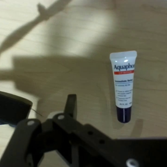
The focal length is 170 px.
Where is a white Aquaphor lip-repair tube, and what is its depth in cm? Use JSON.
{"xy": [124, 83], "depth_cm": 18.7}
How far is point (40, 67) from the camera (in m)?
0.201
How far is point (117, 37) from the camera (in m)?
0.185
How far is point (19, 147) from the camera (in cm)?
8.6
